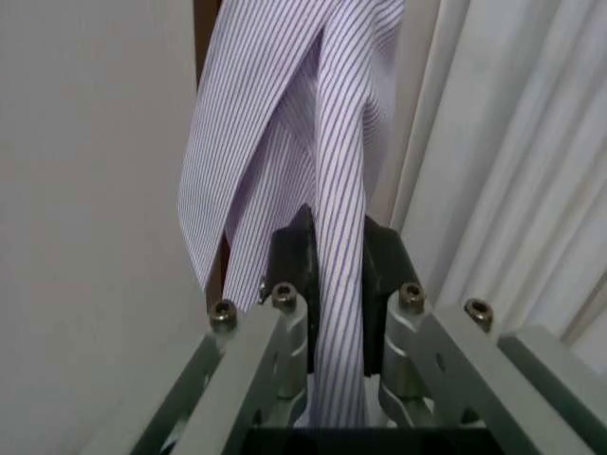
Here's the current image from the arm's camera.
**Question:** Depth estimate for point column 343, row 109, please. In inches, please.
**Answer:** 4.7 inches

**Question:** Depth estimate for point column 354, row 159, please. In inches, please.
**Answer:** 4.6 inches

**Question:** Where along the depth axis is point column 328, row 107, counting from the camera? In inches, please.
**Answer:** 4.7 inches

